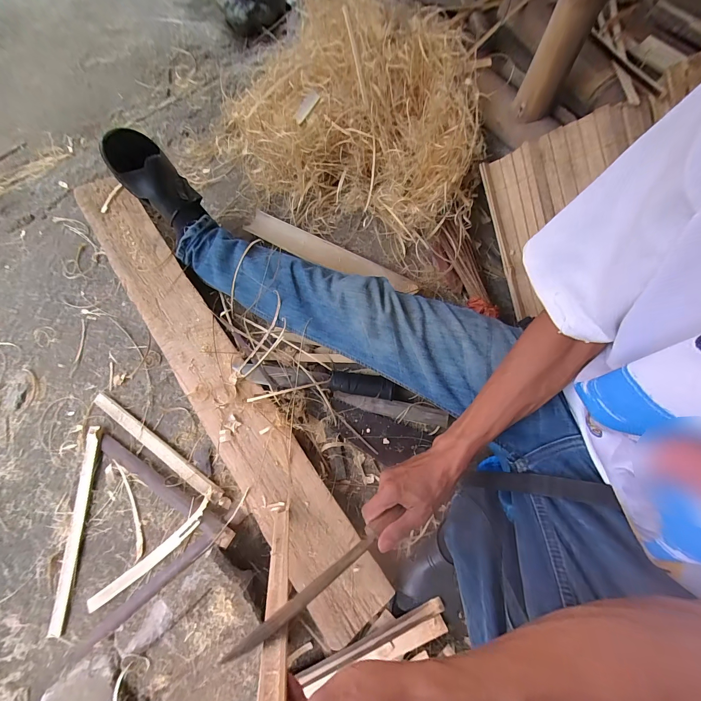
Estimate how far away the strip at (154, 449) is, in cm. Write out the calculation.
Opposite edges: (96, 396), (228, 506)
Physical size ≈ 34.2 cm
Size in the image = √((228 − 96)² + (506 − 396)²) = 172 px
Focal length ≈ 320 px
Depth = focal length × physical size ÷ size in the image = 320 × 34.2 ÷ 172 = 63.6 cm
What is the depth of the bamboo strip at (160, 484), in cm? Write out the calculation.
Opposite edges: (103, 437), (231, 540)
Physical size ≈ 30.9 cm
Size in the image = √((231 − 103)² + (540 − 437)²) = 164 px
Depth = focal length × physical size ÷ size in the image = 320 × 30.9 ÷ 164 = 60.3 cm
